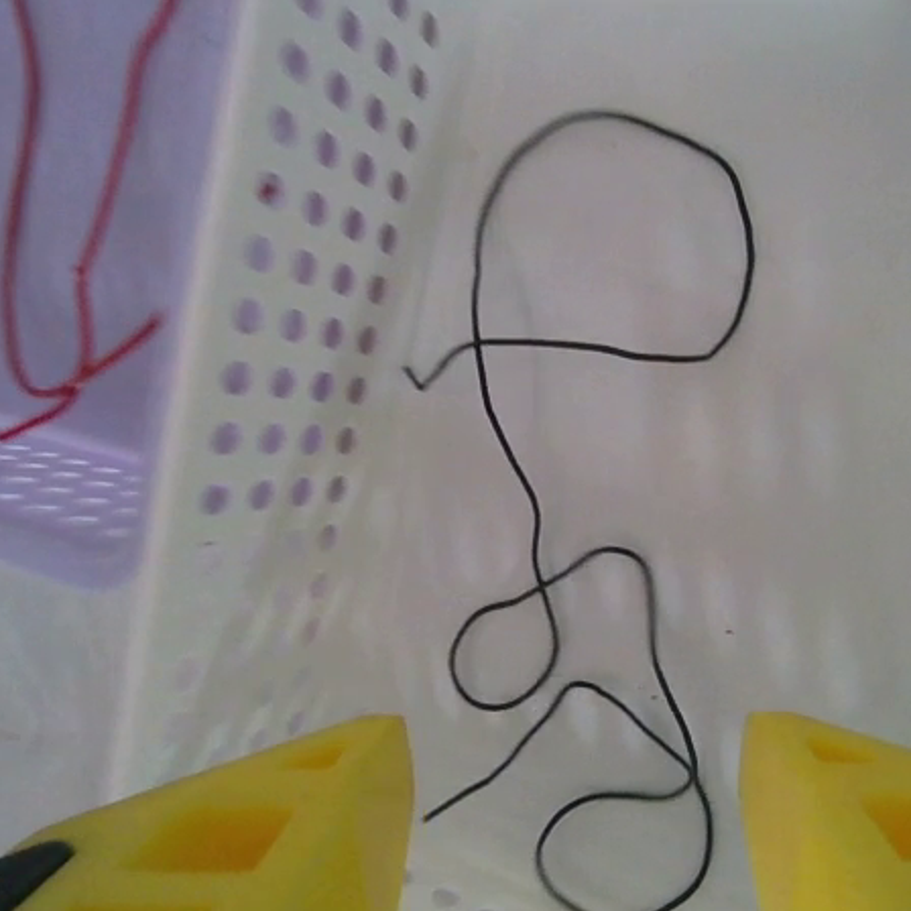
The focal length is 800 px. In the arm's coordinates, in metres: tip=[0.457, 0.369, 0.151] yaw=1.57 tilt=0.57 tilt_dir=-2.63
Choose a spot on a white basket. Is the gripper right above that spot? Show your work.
White basket: at (304, 271)
Spot straight below the gripper: (715, 594)
Gap right in the image ≈ -0.095 m
Gap up in the image ≈ 0.086 m
Image right, in the arm's axes = (cos(yaw), sin(yaw)) = (cos(1.57), sin(1.57)) = (0.001, 1.000)
Image up, in the arm's axes = (-sin(yaw), cos(yaw)) = (-1.000, 0.001)
Move = gap right × image right + gap up × image up = -0.095 × (0.001, 1.000) + 0.086 × (-1.000, 0.001) = (-0.086, -0.095) m
Target = tip + move = (0.457, 0.369) + (-0.086, -0.095) = (0.371, 0.274) m
Distance to move = √((-0.086)² + (-0.095)²) = 0.128 m
Lined up (within 0.02 m)? 0.128 ≥ 0.02, so no
